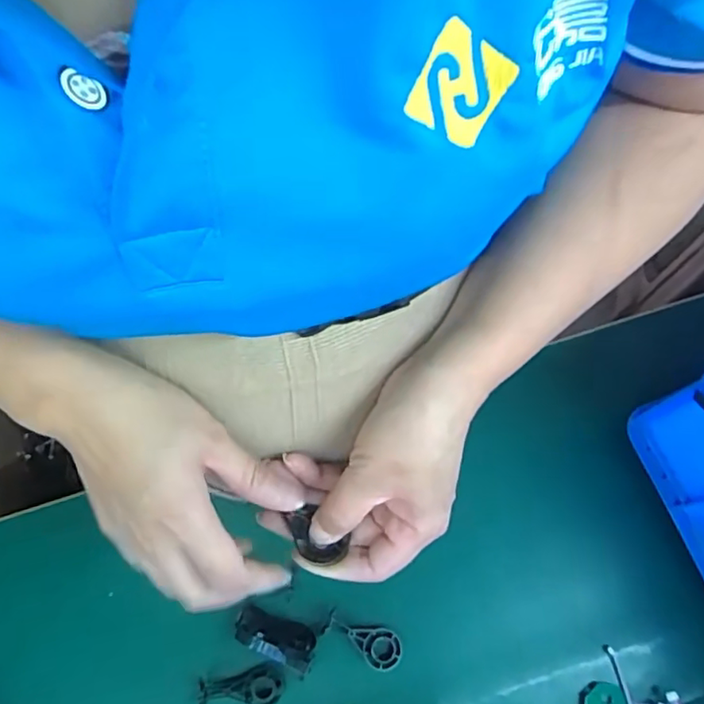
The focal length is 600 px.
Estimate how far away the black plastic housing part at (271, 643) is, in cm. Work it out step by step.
Edge pixels: (235, 619), (313, 655)
Actual size ~ 6.5 cm
Apparent size = sqrt((313 - 235)**2 + (655 - 619)**2) = 86 px
Distance from the camera = focal length * actual size / apparent size = 600 * 6.5 / 86 = 45.3 cm
